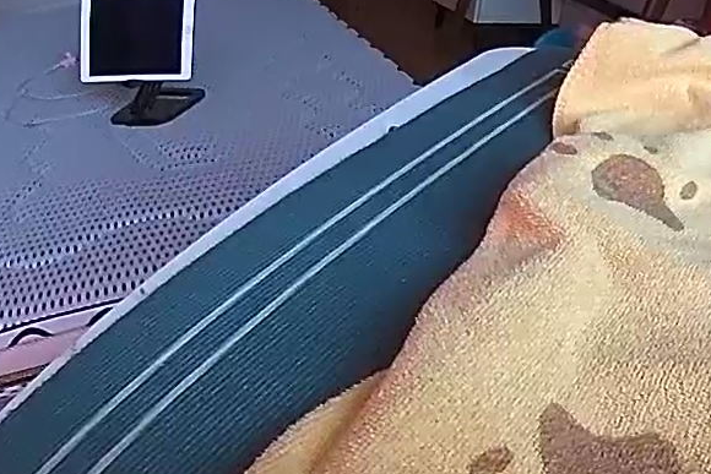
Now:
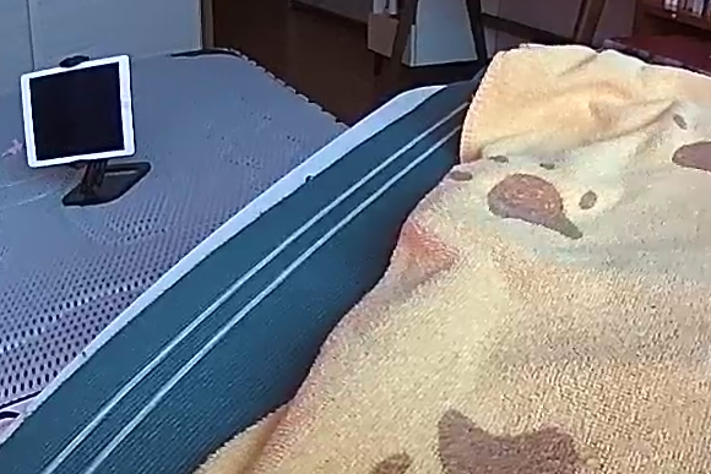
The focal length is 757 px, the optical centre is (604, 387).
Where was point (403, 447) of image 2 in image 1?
[504, 440]
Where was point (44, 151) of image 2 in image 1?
[98, 67]
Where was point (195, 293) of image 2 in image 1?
[268, 238]
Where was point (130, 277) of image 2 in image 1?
[175, 204]
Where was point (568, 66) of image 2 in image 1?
[671, 47]
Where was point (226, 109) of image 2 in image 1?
[286, 45]
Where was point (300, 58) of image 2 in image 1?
[363, 1]
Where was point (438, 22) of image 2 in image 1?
out of view
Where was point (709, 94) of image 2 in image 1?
out of view
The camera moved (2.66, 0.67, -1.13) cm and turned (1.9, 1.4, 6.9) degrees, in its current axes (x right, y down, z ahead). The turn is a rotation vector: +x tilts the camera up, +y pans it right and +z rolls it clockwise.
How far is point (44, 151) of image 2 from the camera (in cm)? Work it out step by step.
Match in image 1: (98, 67)
Lens distortion: too large to triangulate
Estimated depth ~ 98.3 cm
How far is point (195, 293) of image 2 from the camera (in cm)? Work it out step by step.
Match in image 1: (268, 238)
Lens distortion: too large to triangulate
Estimated depth ~ 27.4 cm
